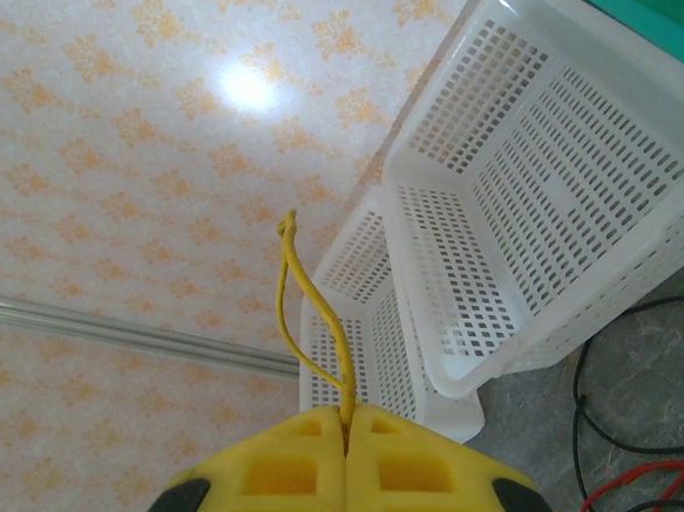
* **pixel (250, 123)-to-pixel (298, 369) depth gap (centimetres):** 37.3
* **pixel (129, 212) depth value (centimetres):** 68.8
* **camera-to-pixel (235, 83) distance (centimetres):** 55.8
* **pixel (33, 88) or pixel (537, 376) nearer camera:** pixel (537, 376)
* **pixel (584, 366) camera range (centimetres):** 36.6
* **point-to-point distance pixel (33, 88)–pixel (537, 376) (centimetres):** 64.2
